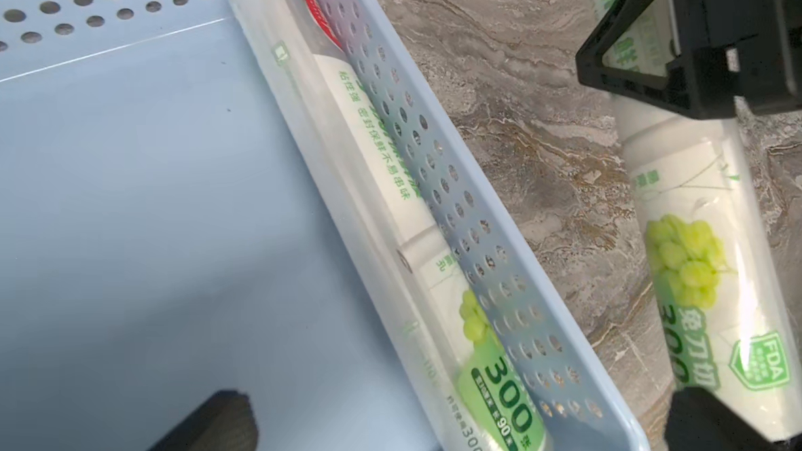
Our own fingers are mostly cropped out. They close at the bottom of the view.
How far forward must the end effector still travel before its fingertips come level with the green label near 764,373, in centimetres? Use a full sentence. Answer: The approach depth from the fingertips to the green label near 764,373 is about 6.1 cm.
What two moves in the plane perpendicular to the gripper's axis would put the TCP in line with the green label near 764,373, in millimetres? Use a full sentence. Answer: In the gripper's frame, pointing the fingers straight at the green label near 764,373 calls for a shift of 117 mm to the right and 60 mm down.
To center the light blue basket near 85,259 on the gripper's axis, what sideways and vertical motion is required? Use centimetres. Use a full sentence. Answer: Aligning the claw with the light blue basket near 85,259 in the gripper frame takes 18.5 cm to the left and 5.2 cm down.
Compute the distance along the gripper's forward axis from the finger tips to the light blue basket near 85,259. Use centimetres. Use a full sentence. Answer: Along the tool axis, the light blue basket near 85,259 sits beyond the tool tip by 11.7 cm.
